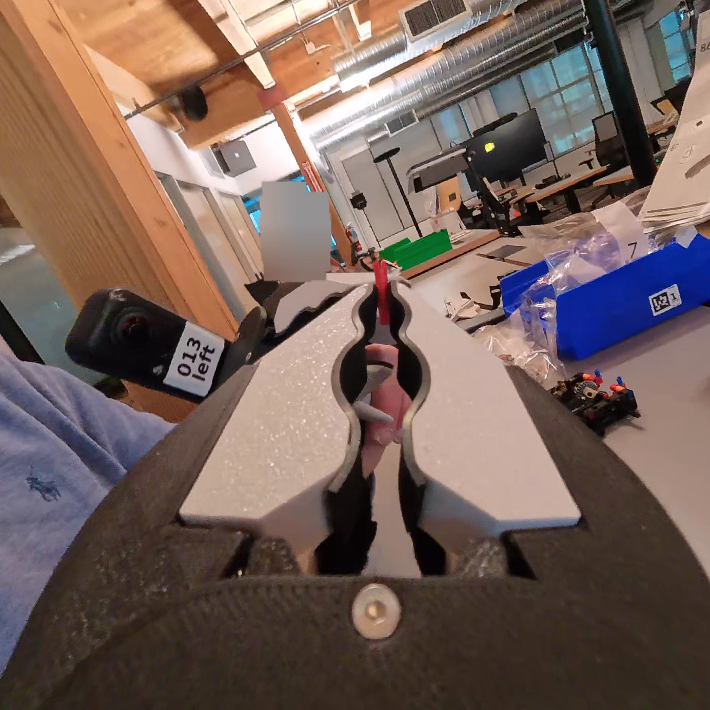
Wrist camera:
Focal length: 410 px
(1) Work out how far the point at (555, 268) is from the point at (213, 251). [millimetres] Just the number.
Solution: 4744
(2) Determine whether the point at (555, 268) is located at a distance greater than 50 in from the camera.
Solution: nope
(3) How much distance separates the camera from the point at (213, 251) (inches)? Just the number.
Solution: 187.0
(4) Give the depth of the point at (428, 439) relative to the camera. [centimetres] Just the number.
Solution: 7.7
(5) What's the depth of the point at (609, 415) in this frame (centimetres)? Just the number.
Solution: 40.7
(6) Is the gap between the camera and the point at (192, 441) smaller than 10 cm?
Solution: yep
